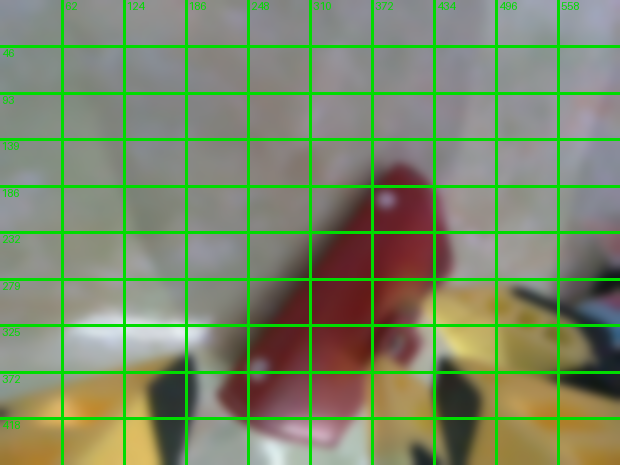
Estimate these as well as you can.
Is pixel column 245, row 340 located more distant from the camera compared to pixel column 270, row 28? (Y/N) Y
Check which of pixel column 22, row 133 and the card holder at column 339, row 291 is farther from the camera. card holder at column 339, row 291
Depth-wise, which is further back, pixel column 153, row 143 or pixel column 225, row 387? pixel column 225, row 387
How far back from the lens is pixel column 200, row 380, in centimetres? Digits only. 13.3
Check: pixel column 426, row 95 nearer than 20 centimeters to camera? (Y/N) Y
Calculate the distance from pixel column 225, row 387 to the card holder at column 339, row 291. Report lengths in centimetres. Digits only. 5.0
